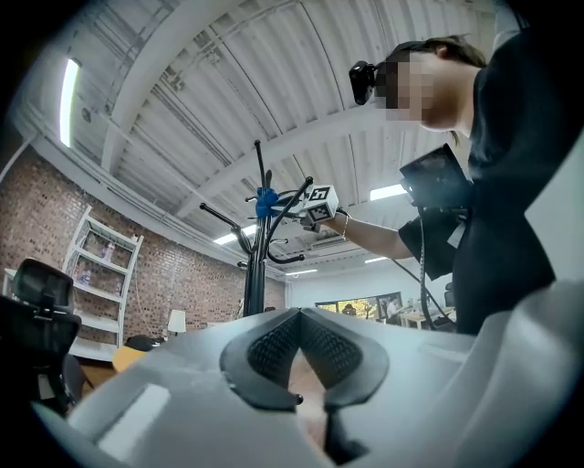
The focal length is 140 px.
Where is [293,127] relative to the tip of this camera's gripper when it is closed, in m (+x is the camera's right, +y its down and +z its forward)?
(-0.035, -1.331, 1.234)

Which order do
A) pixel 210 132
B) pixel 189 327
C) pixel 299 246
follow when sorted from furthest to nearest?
1. pixel 299 246
2. pixel 189 327
3. pixel 210 132

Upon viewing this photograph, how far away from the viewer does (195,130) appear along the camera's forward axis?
119.2cm

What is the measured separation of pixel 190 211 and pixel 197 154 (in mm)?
1060

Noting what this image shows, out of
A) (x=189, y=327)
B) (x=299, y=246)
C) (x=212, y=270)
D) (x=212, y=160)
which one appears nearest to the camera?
(x=212, y=160)

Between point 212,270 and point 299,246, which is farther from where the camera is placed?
point 299,246

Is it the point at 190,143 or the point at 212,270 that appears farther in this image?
the point at 212,270

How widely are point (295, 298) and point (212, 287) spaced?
3309mm

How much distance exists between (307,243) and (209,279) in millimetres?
2821

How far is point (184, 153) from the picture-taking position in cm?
142.5

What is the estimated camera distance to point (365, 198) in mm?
2387

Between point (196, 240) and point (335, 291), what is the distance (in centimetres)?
472.1

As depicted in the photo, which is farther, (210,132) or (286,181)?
(286,181)

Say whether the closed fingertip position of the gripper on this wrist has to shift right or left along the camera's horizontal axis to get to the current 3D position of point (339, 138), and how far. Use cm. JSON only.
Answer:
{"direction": "right", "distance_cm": 54.5}

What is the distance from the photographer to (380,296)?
14.047ft

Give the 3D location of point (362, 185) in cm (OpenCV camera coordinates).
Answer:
(113.3, -88.8, 210.9)

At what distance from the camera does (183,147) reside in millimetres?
1348

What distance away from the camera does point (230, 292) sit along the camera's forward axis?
11.584 feet

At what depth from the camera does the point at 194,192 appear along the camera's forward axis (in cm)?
160.5

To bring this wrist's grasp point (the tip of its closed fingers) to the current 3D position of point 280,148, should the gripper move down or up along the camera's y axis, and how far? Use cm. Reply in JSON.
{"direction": "up", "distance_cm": 101.6}

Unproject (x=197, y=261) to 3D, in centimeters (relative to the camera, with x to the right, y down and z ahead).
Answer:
(-234.6, 58.3, 285.2)

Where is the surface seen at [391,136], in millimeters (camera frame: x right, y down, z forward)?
(1249, -1311, 1327)

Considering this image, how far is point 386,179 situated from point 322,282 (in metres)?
4.195

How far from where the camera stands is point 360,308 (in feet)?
14.462

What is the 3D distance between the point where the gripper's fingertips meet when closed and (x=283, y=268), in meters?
5.064

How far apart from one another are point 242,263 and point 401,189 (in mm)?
1854

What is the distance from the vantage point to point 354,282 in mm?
4672
